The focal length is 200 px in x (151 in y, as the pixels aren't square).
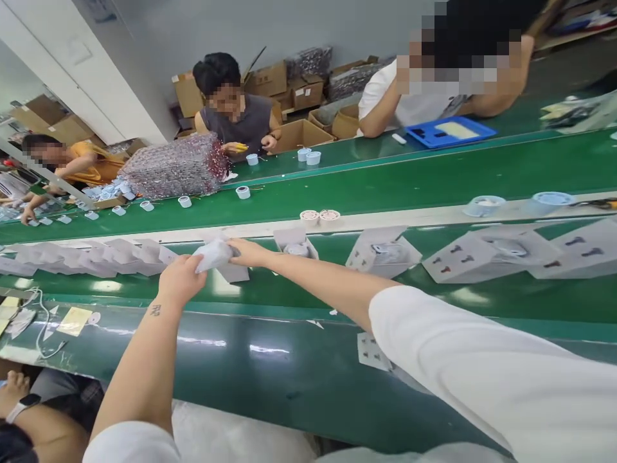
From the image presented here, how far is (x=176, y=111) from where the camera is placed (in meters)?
2.660

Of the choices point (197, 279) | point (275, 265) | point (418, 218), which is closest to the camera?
point (197, 279)

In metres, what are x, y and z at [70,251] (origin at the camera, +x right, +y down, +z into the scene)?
(-0.817, 0.100, 0.451)

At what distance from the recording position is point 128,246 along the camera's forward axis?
1.525ft

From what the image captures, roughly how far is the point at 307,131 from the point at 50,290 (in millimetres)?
2613

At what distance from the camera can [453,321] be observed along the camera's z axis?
0.843ft

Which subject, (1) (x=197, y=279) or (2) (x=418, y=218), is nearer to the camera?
(1) (x=197, y=279)

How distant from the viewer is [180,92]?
222.2 centimetres

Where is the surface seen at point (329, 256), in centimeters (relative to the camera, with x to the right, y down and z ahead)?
(6.8, 13.4, 93.2)

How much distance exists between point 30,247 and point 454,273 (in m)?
1.379

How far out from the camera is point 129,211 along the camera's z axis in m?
0.878

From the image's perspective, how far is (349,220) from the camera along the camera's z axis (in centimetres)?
79.0

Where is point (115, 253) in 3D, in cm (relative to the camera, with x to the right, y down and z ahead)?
(-58.0, 9.6, 46.4)

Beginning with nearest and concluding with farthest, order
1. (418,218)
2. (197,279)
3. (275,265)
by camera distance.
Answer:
(197,279) → (275,265) → (418,218)

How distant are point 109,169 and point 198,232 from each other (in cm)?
157.7

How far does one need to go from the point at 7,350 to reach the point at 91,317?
441 millimetres

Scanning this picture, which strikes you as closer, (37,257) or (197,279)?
(197,279)

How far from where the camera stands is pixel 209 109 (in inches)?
36.67

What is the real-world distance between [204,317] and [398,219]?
713mm

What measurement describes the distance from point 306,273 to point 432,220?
59.3cm

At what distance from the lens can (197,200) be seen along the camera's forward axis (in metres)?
0.887

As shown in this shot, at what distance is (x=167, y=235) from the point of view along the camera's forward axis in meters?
0.510
